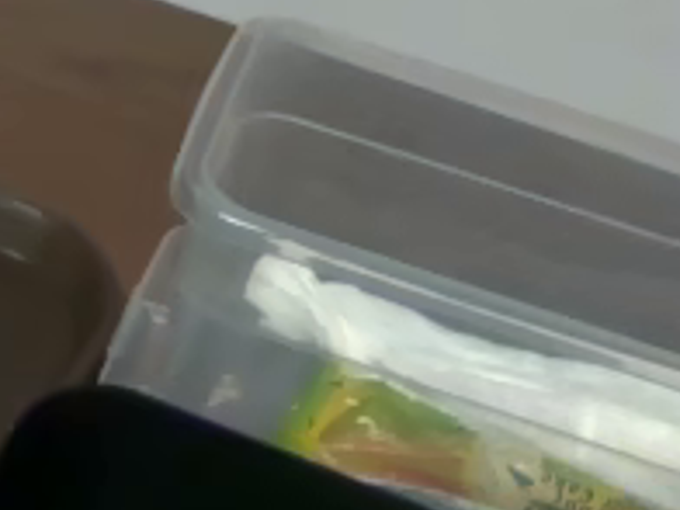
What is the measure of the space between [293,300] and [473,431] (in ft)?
0.30

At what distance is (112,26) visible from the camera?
22.49 inches

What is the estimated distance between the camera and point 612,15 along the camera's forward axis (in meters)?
0.60

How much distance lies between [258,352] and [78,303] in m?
0.10

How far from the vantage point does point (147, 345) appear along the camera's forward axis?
0.36 m

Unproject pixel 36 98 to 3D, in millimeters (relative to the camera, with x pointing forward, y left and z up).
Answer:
(490, 136, 70)

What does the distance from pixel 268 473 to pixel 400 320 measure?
54mm

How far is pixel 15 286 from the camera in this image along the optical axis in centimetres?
37.9

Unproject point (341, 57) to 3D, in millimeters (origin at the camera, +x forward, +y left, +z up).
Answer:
(372, 0, 66)

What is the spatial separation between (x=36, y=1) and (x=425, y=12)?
20.8 centimetres

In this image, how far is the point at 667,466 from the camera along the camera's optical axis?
37.8cm

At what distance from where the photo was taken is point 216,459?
0.989ft

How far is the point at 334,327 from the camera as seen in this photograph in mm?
290

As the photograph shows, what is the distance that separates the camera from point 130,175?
46.4 centimetres

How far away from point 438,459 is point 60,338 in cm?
12.7

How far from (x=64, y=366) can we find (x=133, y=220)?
0.317ft

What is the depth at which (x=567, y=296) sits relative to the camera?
417 mm

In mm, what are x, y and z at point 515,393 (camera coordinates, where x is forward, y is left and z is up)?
(344, -51, -40)
